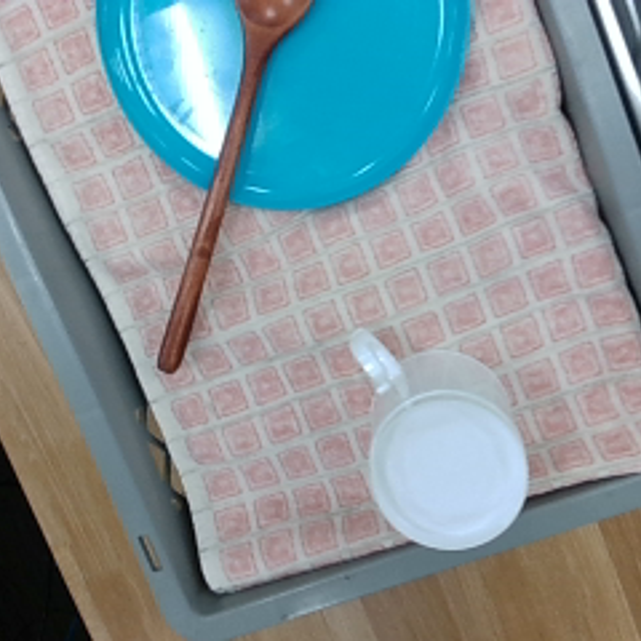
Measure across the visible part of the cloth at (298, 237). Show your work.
True span ~ 24.9 cm
Edge pixels: (109, 304), (572, 141)
Apparent span = sqrt((572 - 109)**2 + (304 - 141)**2) = 491 px
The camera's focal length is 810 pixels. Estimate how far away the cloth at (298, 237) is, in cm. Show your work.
Depth = focal length * true span / apparent span = 810 * 24.9 / 491 = 41.1 cm
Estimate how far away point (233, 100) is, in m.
0.396
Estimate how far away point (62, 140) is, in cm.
41.5
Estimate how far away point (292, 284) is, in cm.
41.6
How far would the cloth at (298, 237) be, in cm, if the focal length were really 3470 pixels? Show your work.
Depth = focal length * true span / apparent span = 3470 * 24.9 / 491 = 176.0 cm
